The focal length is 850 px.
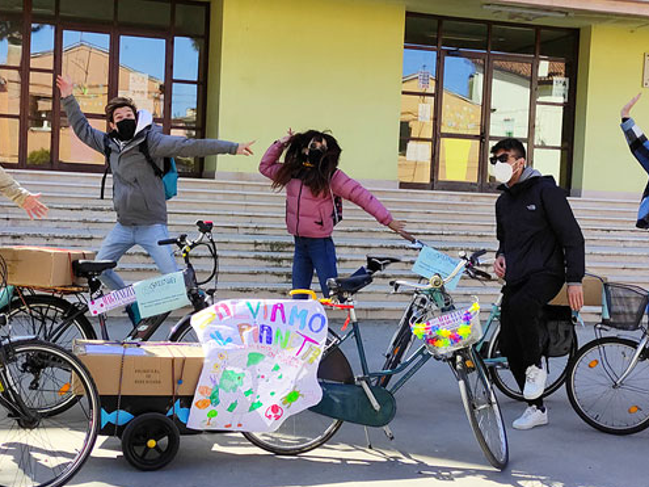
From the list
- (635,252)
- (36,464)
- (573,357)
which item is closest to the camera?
(36,464)

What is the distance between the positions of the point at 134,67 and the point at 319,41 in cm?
302

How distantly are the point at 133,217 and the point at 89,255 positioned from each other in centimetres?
90

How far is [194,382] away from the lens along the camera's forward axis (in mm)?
4221

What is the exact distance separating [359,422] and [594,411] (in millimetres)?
1694

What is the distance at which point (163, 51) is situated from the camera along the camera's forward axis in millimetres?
13727

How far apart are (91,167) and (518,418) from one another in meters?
9.81

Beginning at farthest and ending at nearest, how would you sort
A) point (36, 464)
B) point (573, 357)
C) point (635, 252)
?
1. point (635, 252)
2. point (573, 357)
3. point (36, 464)

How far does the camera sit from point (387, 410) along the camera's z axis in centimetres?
456

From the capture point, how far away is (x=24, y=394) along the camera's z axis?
4.19 m

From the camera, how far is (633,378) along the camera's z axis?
17.1ft

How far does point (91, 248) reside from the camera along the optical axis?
29.9 ft

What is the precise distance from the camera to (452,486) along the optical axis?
4.20 metres

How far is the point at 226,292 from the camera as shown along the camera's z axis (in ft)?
29.4

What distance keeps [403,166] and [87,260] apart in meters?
10.3

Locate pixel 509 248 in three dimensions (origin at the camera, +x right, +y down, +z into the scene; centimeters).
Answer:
(116, 3, 533)

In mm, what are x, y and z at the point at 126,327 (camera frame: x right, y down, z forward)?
(-1741, 737, 7448)

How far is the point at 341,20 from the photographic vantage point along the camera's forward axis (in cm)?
1339

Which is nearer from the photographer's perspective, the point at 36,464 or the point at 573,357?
the point at 36,464

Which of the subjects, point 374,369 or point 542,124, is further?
point 542,124

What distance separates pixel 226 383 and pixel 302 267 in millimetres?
1989

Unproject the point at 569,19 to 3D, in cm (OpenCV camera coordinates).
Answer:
(411, -376, 1426)

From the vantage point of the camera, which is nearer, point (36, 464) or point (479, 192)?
point (36, 464)
